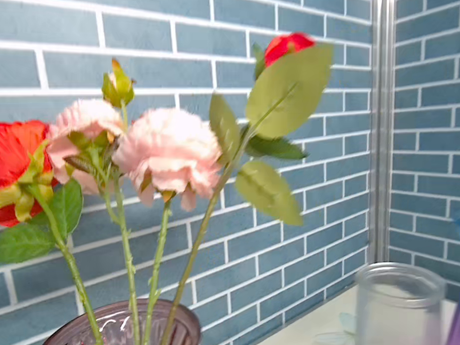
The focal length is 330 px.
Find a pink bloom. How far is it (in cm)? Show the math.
Location: (167, 148)
Edges: (142, 116), (197, 194)
Apparent span = √((197 - 142)² + (194 - 116)²) = 95 px
Actual span ≈ 6.6 cm
Depth = focal length · actual span / apparent span = 330 · 6.6 / 95 = 22.9 cm
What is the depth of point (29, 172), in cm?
25.8
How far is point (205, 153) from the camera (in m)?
0.24
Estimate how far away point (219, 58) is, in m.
0.48
